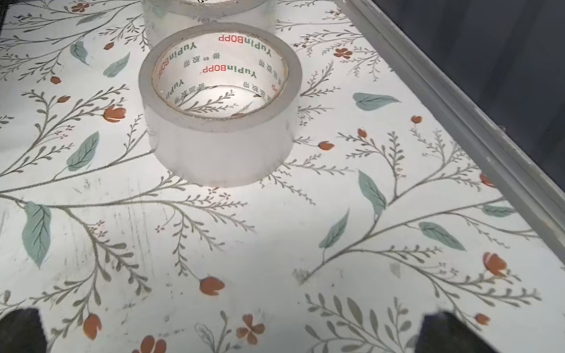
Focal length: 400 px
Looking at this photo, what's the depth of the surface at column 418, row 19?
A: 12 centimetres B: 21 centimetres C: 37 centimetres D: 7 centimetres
C
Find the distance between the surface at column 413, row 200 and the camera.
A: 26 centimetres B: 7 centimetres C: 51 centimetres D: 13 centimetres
A
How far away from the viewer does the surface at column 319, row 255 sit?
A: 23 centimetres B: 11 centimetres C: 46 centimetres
A
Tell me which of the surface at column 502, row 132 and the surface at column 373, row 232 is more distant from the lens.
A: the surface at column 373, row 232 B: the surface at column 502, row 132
B
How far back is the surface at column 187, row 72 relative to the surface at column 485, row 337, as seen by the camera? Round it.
4 centimetres
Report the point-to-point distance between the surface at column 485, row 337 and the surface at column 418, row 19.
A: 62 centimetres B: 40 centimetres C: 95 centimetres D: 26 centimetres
D
